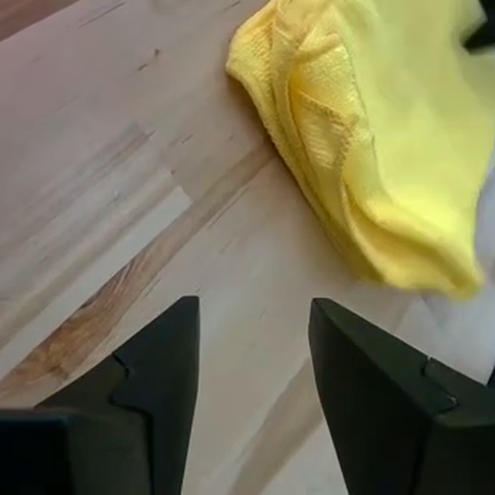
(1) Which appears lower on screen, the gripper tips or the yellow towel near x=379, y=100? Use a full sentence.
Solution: In the image, the gripper tips appear lower than the yellow towel near x=379, y=100.
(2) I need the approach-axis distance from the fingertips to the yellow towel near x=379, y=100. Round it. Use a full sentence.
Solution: In the gripper's forward direction, the gap from the tips to the yellow towel near x=379, y=100 measures 15 cm.
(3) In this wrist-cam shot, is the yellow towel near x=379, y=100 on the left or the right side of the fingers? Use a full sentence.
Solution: In the photo, the yellow towel near x=379, y=100 is found to the right of the gripper.
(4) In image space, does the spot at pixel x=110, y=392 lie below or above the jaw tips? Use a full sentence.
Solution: In the picture, the spot at pixel x=110, y=392 is below the jaw tips.
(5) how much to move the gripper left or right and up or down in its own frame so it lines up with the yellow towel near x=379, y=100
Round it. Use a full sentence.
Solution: In the end effector's frame, pointing the fingers straight at the yellow towel near x=379, y=100 calls for a shift of 7 cm right and 4 cm up.
